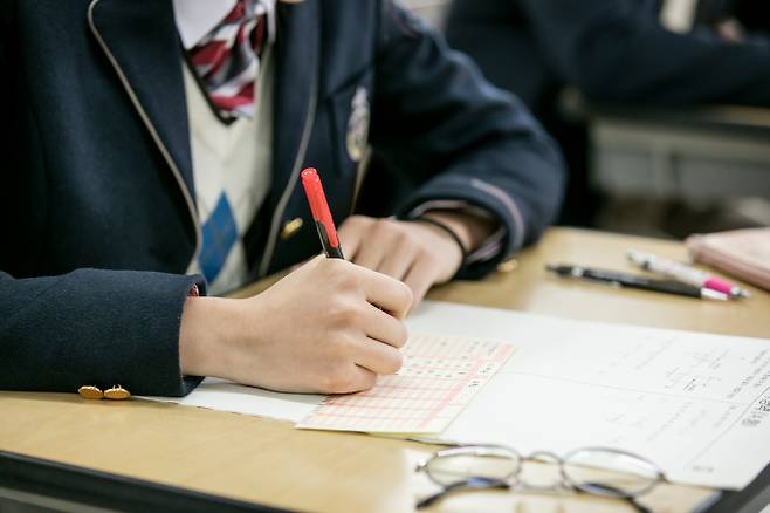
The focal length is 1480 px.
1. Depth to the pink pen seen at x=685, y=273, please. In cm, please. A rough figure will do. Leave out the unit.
108
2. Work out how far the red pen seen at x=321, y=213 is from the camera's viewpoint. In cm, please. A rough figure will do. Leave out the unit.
88
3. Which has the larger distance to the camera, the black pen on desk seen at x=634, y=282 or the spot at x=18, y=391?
black pen on desk seen at x=634, y=282
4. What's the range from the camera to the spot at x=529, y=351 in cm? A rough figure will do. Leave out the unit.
93
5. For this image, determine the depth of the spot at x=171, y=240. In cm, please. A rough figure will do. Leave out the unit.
104
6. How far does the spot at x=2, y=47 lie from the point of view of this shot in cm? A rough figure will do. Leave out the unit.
94
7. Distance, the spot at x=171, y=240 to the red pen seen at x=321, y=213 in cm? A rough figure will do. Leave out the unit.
20
